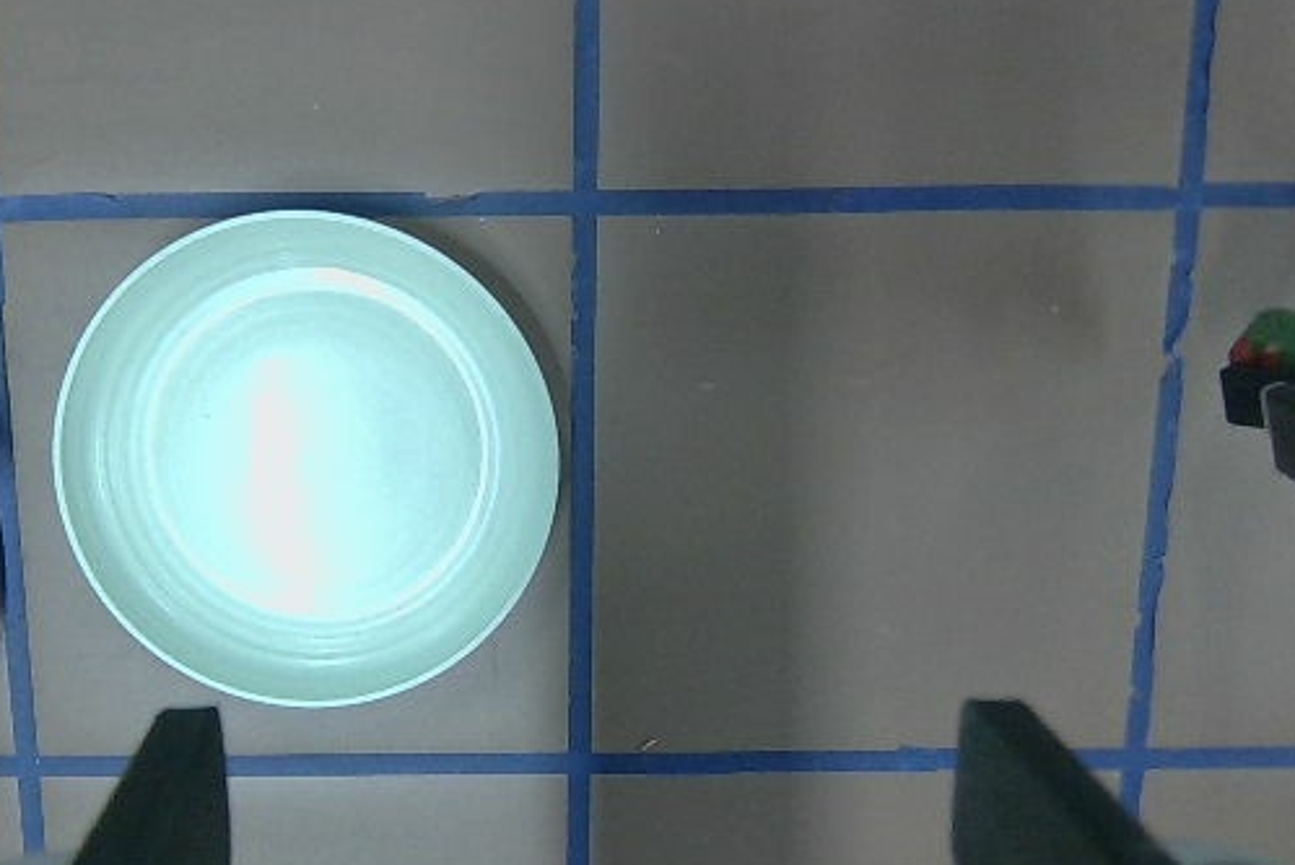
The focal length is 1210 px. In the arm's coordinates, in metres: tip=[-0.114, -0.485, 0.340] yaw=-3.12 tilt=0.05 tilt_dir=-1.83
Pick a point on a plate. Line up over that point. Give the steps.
Plate: pixel (310, 442)
Where the gripper would land: (537, 408)
Gap right in the image ≈ -0.093 m
Gap up in the image ≈ -0.015 m
Image right, in the arm's axes = (cos(yaw), sin(yaw)) = (cos(-3.12), sin(-3.12)) = (-1.000, -0.022)
Image up, in the arm's axes = (-sin(yaw), cos(yaw)) = (0.022, -1.000)
Move = gap right × image right + gap up × image up = -0.093 × (-1.000, -0.022) + (-0.015) × (0.022, -1.000) = (0.093, 0.017) m
Target = tip + move = (-0.114, -0.485) + (0.093, 0.017) = (-0.021, -0.468) m
Distance to move = √(0.093² + 0.017²) = 0.095 m
Lined up to begin with (within 0.02 m)? 0.095 ≥ 0.02, so no
